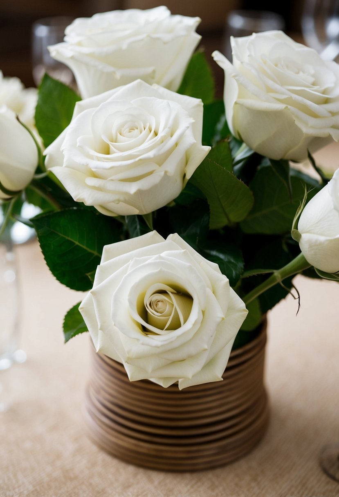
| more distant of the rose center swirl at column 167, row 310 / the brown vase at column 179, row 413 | The brown vase |
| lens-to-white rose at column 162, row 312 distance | 46.7 cm |
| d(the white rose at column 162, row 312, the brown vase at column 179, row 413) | 12.9 cm |
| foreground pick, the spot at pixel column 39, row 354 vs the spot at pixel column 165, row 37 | The spot at pixel column 165, row 37 |
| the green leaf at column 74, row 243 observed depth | 53.2 cm |
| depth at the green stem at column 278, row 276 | 51.1 cm |
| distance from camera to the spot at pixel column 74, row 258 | 53.5 cm |
